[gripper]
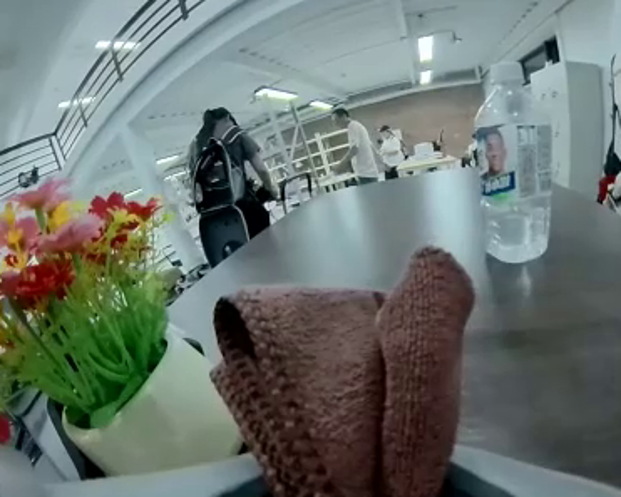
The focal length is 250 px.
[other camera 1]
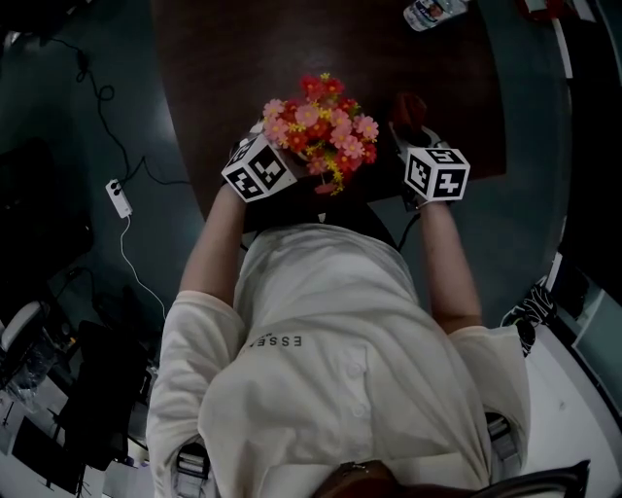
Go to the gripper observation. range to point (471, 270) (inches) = 9.4
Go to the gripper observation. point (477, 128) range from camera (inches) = 8.6
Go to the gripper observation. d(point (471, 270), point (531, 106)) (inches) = 7.0
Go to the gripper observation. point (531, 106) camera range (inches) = 6.9
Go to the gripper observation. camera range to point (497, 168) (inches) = 8.0
